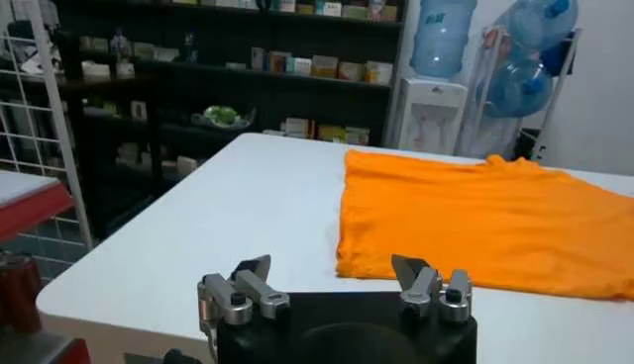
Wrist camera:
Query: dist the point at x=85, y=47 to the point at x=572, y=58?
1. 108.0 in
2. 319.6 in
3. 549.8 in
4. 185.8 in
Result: 1. 108.0 in
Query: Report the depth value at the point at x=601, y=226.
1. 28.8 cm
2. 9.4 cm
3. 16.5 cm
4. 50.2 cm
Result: 4. 50.2 cm
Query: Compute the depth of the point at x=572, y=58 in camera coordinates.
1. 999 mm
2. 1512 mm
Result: 2. 1512 mm
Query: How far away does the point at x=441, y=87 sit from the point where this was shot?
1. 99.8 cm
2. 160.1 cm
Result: 2. 160.1 cm
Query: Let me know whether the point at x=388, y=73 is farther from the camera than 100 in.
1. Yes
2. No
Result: 2. No
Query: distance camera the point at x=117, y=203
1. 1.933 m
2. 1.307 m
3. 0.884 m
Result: 1. 1.933 m
